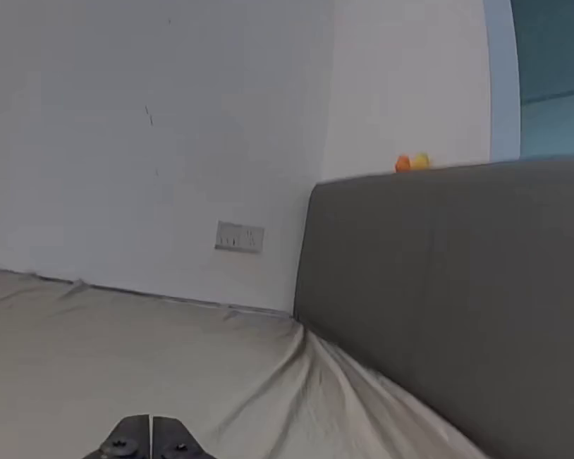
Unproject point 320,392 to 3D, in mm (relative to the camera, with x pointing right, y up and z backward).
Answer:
(81, -321, -771)

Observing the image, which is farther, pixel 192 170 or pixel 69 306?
pixel 192 170

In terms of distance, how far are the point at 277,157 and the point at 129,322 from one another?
83.2 cm

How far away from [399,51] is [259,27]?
60.1 centimetres

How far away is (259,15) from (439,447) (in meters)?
1.51

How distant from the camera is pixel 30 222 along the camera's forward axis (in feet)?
3.91

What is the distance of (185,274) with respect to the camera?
4.604ft

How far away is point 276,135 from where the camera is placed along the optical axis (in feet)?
4.92

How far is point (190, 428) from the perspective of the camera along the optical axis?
1.721ft

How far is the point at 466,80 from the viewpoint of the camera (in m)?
0.87

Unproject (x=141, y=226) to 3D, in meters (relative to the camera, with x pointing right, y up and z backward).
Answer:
(-0.507, 0.013, -1.337)

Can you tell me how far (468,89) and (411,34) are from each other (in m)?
0.33

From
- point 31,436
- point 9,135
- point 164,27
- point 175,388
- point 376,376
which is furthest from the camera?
point 164,27

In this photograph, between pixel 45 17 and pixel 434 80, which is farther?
pixel 45 17

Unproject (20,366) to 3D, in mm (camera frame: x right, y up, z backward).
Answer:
(-446, -242, -549)

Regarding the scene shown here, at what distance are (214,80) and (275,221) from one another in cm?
56.7

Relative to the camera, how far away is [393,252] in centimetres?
97.2

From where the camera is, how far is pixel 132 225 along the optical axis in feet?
4.35

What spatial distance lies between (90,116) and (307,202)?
864mm

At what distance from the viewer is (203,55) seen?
1388mm

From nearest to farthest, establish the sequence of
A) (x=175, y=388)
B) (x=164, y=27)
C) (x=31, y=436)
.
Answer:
1. (x=31, y=436)
2. (x=175, y=388)
3. (x=164, y=27)

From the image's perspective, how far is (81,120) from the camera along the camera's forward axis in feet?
4.07

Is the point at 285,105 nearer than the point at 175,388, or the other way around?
the point at 175,388
